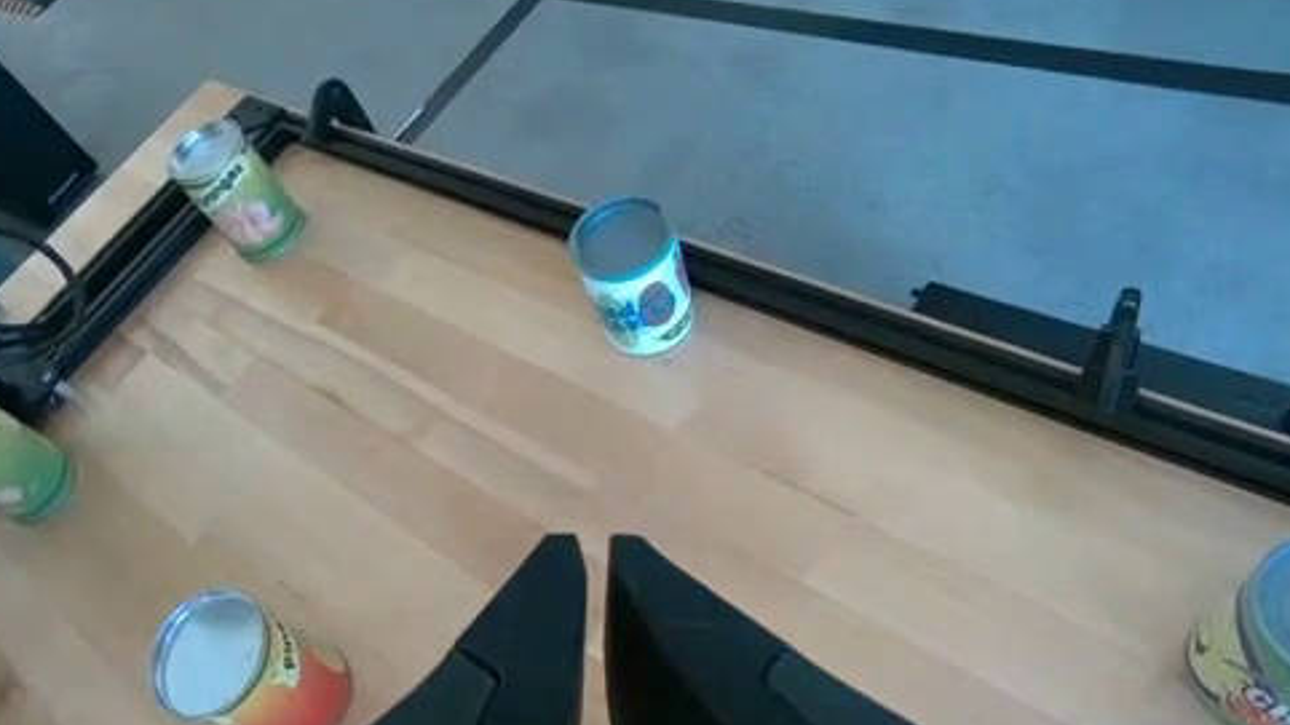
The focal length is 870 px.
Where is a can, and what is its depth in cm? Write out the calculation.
Location: (622, 242)
Endpoints: (607, 204), (665, 348)
Apparent size = sqrt((665 - 607)**2 + (348 - 204)**2) = 155 px
Physical size ~ 9.9 cm
Distance from the camera = focal length * physical size / apparent size = 870 * 9.9 / 155 = 55.6 cm
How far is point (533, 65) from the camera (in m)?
2.187
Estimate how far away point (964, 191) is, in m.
1.585
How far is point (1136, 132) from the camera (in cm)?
153.5
